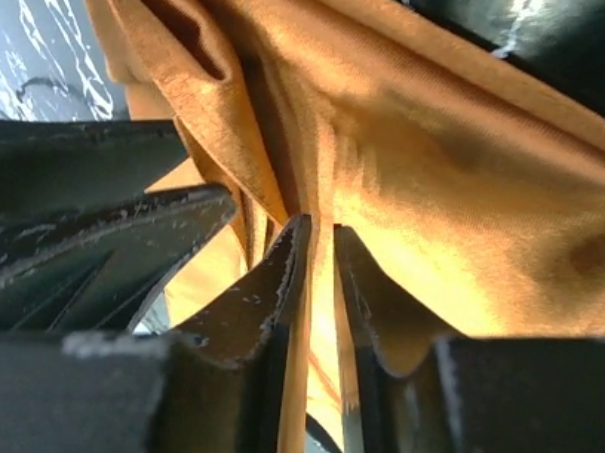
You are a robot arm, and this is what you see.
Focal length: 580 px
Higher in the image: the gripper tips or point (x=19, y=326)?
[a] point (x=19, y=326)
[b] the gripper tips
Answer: [b]
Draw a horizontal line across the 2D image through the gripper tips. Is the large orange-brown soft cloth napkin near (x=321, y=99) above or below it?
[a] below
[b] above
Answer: [b]
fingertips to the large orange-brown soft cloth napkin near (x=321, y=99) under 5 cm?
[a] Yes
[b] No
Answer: [a]
